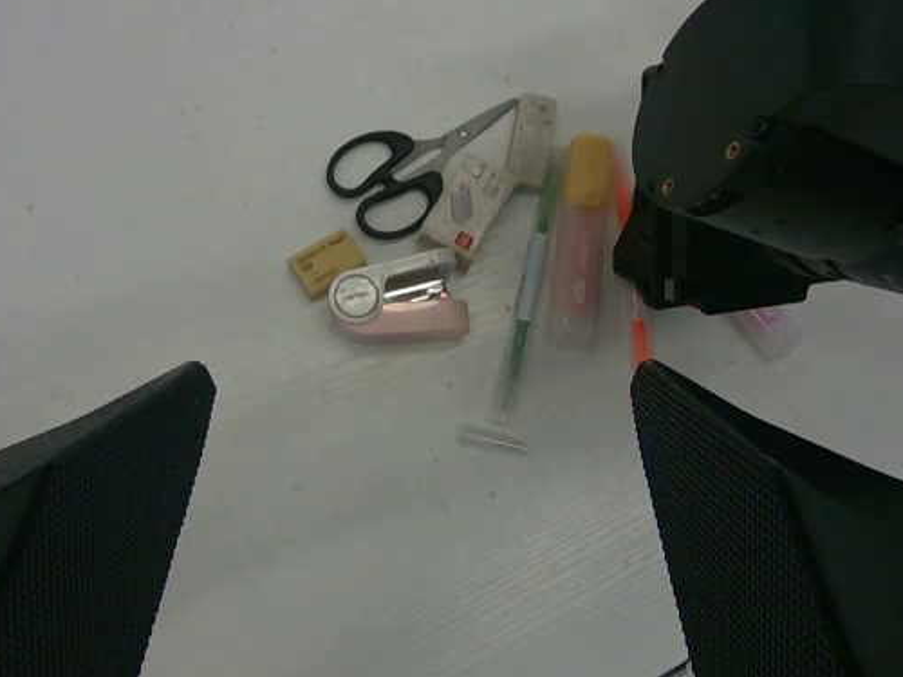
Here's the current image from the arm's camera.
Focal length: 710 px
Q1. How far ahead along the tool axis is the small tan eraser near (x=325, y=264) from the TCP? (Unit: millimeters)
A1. Roughly 158 millimeters

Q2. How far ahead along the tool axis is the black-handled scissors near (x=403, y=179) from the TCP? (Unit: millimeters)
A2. Roughly 209 millimeters

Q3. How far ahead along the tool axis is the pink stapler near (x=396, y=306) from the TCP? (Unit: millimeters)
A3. Roughly 135 millimeters

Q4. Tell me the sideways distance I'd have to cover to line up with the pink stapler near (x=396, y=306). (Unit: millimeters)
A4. Left: 17 millimeters

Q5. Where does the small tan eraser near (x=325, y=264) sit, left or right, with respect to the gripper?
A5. Left

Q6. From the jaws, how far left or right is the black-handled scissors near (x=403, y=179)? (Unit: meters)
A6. Left: 0.015 meters

